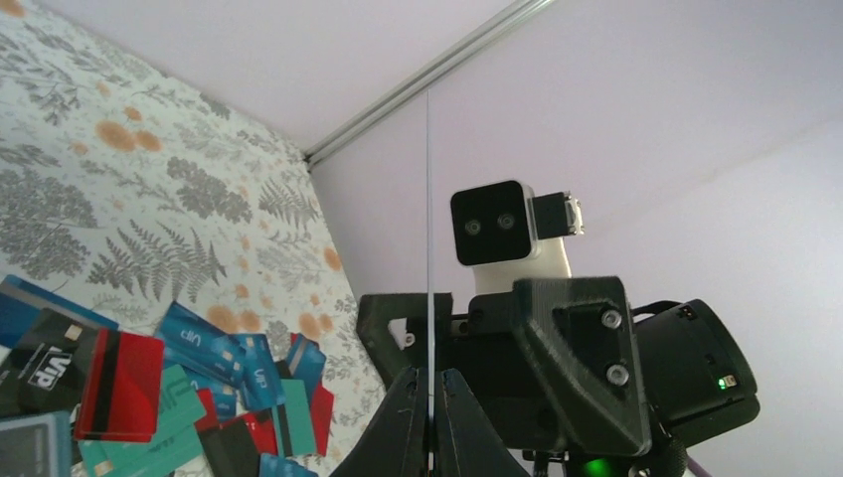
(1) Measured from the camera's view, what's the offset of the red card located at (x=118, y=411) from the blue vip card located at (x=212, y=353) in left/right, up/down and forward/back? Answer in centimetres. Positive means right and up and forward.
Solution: [-2, -2, -10]
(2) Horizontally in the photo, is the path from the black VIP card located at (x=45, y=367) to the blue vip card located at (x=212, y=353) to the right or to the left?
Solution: right
